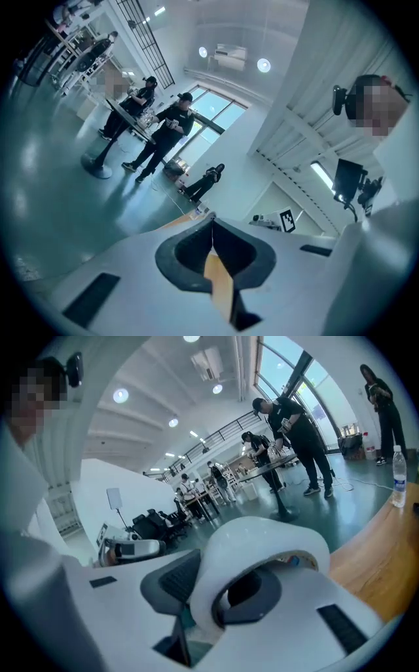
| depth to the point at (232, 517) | 226 centimetres |
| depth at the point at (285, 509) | 119 centimetres |
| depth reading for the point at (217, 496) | 369 centimetres |
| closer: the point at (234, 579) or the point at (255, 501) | the point at (234, 579) |
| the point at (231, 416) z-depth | 360 centimetres |
